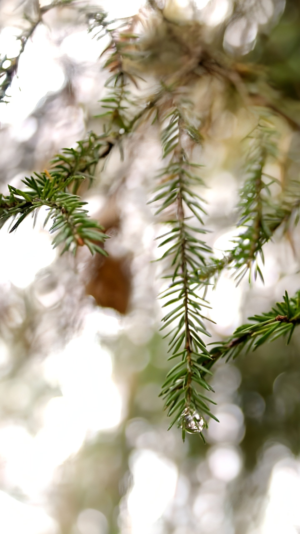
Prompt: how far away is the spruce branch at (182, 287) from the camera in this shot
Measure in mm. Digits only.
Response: 131

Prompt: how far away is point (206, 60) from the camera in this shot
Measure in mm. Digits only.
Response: 186

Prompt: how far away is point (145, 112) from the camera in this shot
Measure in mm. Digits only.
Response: 167

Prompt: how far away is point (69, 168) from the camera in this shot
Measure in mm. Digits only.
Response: 156

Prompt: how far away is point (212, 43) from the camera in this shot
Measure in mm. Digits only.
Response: 188

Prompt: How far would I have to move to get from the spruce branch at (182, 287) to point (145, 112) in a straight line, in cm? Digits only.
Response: 7.2

